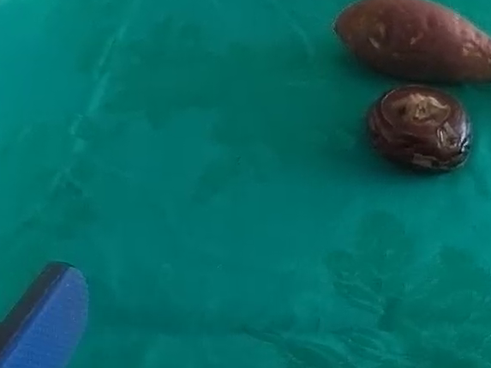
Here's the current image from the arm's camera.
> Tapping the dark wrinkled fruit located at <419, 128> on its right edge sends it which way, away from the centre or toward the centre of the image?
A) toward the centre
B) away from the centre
A
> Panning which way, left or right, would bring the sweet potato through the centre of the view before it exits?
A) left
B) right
B
